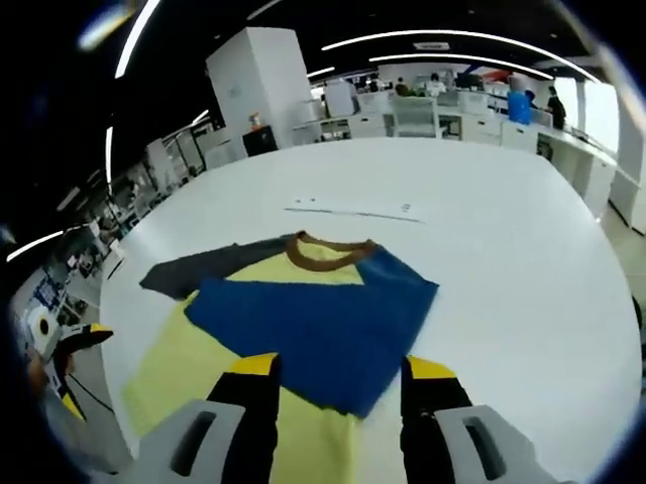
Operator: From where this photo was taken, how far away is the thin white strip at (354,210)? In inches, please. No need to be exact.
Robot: 15
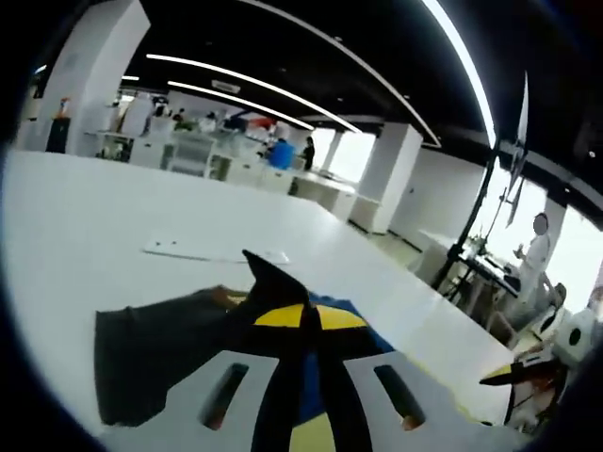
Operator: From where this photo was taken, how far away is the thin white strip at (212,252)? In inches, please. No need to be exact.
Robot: 13
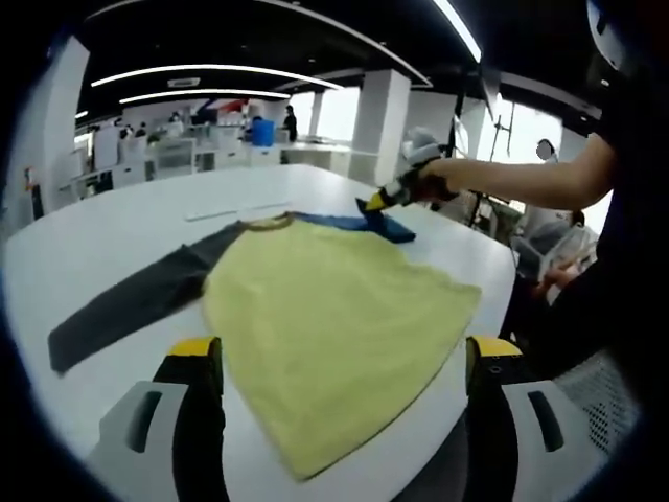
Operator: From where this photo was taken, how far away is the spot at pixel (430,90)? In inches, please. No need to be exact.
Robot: 155
